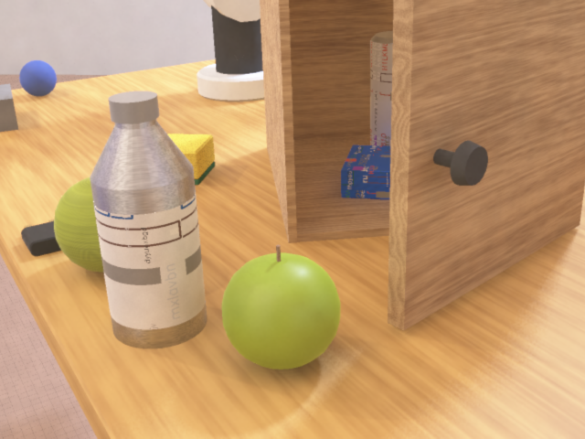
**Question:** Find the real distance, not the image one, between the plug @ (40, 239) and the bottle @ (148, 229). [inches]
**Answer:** 8.2 inches.

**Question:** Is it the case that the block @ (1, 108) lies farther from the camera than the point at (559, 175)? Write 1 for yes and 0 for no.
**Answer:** 1

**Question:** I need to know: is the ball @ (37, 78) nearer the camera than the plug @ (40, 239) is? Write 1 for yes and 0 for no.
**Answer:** 0

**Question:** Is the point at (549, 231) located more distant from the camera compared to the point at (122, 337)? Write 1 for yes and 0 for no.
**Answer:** 1

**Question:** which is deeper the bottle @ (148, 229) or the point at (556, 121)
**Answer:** The point at (556, 121).

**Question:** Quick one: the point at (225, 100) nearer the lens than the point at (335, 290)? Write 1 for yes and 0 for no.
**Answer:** 0

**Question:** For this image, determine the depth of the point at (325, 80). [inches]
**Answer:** 33.6 inches.

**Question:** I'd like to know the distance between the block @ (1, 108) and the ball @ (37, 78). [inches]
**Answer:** 6.9 inches.

